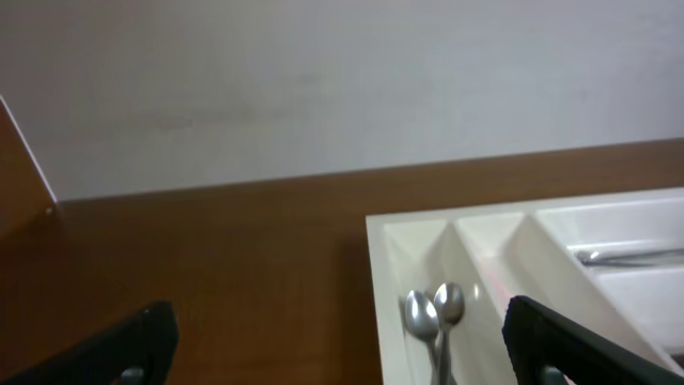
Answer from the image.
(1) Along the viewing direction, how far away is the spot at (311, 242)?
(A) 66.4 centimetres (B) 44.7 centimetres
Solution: B
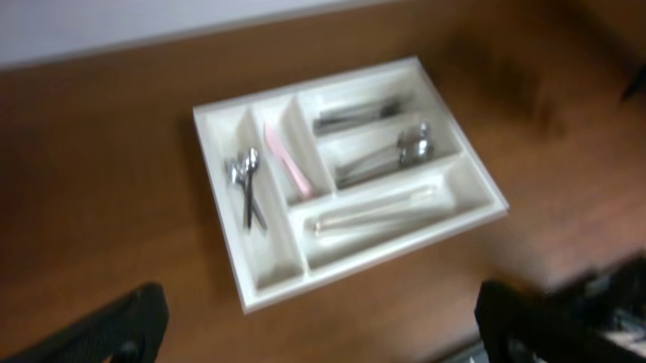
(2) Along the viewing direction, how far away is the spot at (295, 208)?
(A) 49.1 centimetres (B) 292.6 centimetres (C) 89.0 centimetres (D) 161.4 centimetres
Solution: A
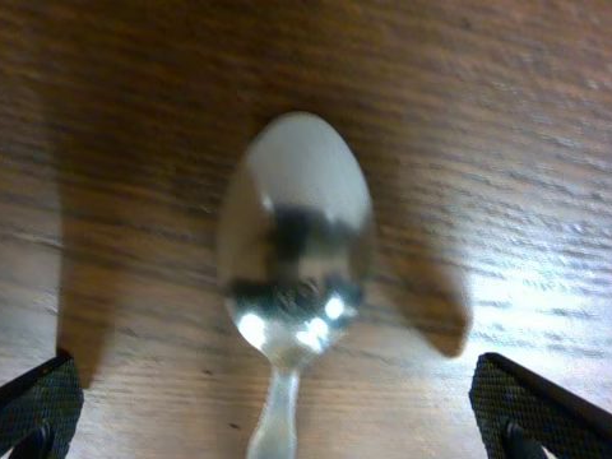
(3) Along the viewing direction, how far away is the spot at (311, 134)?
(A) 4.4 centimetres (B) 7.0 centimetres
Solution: B
